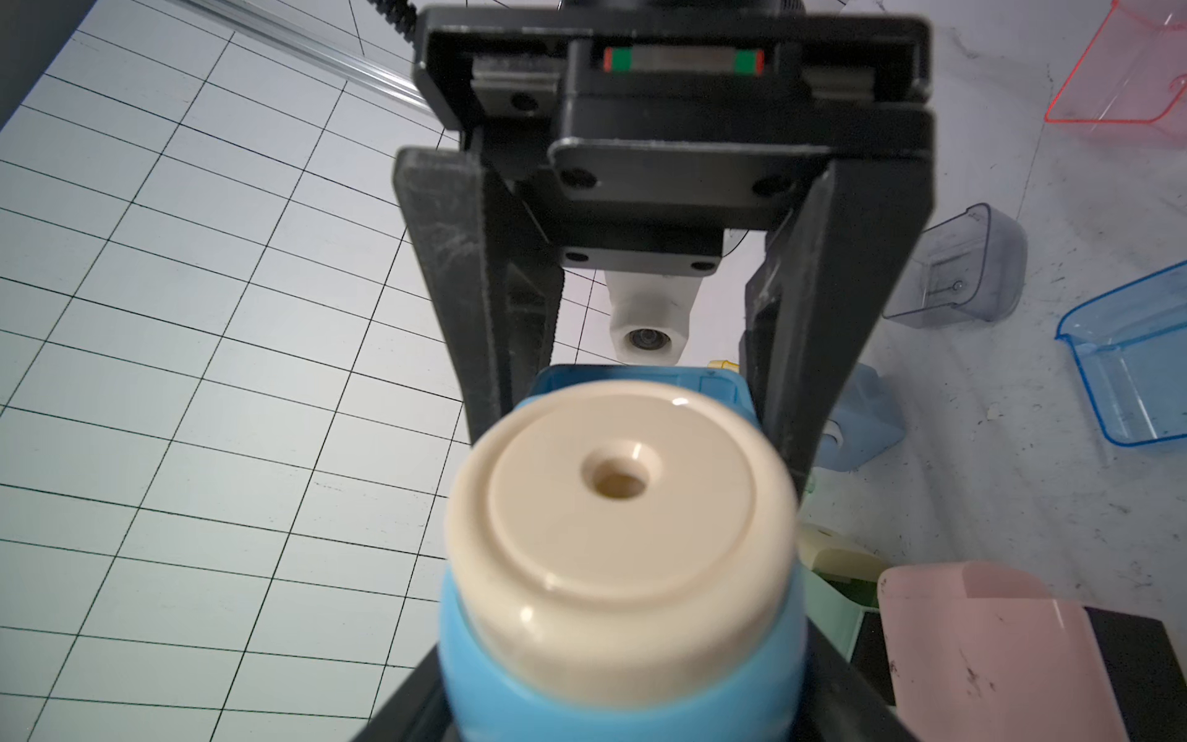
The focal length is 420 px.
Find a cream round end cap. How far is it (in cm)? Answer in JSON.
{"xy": [595, 480], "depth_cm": 6.6}
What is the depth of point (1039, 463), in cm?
18.9
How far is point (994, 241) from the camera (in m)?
0.232
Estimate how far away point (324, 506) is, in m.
0.551
